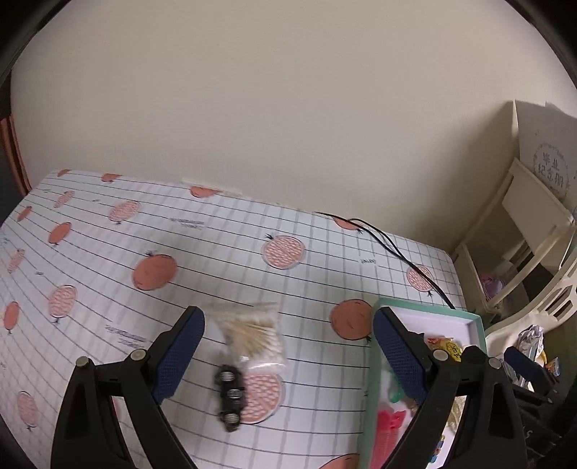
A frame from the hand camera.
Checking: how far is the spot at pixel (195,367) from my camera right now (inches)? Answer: The spot at pixel (195,367) sits about 8.2 in away.
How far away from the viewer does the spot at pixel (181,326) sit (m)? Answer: 0.087 m or so.
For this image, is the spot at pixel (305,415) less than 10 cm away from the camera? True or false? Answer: False
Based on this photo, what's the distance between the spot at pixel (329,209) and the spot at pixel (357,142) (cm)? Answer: I'd say 16.9 cm.
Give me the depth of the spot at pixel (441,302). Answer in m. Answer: The camera is 0.326 m from the spot at pixel (441,302).
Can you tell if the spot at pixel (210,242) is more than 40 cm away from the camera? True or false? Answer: False
